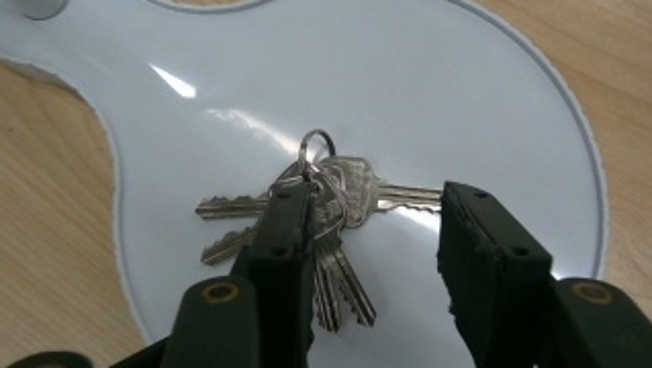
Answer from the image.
point (317,185) observed depth (meters): 0.154
range to point (481,297) (meters): 0.077
point (610,95) range from camera (meters): 0.167
point (358,131) depth from viewpoint (meters): 0.160
depth of point (391,84) (meters): 0.162
